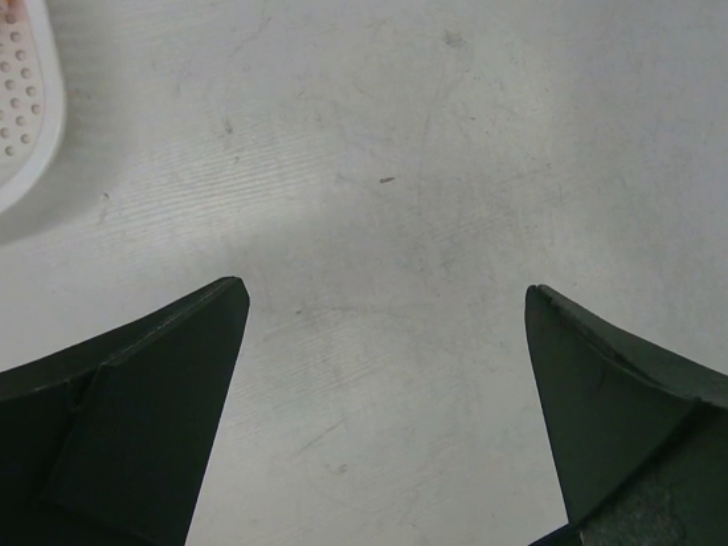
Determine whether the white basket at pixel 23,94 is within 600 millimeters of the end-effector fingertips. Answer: Yep.
